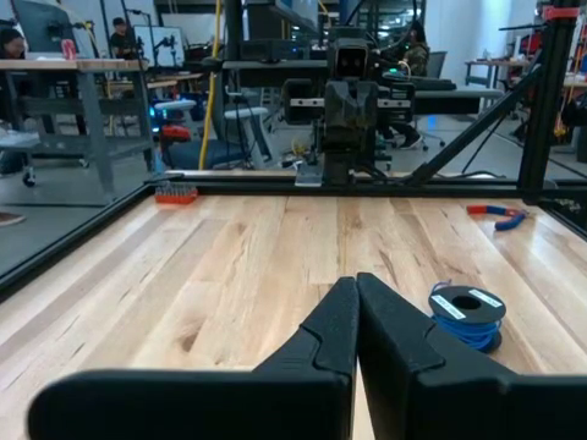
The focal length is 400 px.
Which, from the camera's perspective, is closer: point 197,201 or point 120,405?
point 120,405

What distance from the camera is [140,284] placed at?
45.1 centimetres

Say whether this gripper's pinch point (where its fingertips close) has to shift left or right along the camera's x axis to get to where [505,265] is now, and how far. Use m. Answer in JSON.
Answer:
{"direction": "right", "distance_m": 0.239}

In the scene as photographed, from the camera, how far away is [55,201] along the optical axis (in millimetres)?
2605

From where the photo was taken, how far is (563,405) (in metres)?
0.032

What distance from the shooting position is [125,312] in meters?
0.406

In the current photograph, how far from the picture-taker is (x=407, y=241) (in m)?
0.524

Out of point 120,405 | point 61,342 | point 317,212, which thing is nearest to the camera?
point 120,405

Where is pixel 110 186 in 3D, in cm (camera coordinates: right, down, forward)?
(-122.1, -22.5, 274.9)

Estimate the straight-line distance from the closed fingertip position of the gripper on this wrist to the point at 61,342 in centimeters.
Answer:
35.7

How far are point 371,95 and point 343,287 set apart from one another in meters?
0.490

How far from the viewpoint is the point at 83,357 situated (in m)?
0.350

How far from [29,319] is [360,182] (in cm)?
52.5

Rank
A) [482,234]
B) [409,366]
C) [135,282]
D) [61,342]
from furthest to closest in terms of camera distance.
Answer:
1. [482,234]
2. [135,282]
3. [61,342]
4. [409,366]

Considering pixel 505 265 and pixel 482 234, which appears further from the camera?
pixel 482 234

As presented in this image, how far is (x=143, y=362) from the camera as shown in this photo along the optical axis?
1.121 feet

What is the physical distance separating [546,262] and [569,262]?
1.15 inches

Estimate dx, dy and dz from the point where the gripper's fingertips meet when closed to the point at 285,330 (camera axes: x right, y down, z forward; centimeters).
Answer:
(-2.5, 8.3, 26.2)

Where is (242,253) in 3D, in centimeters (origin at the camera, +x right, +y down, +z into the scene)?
(-6.3, 4.3, 50.7)

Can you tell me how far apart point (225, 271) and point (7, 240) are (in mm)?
2215

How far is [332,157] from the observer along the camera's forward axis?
736 millimetres

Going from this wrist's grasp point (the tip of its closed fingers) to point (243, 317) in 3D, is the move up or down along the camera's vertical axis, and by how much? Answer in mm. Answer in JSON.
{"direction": "down", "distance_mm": 75}

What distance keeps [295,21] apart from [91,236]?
2.469 ft

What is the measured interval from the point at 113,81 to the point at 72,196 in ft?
3.707

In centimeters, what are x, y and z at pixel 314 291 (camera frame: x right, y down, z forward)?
(2.4, 7.7, 42.6)

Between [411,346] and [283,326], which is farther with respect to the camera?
[283,326]

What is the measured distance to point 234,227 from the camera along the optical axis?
579 millimetres
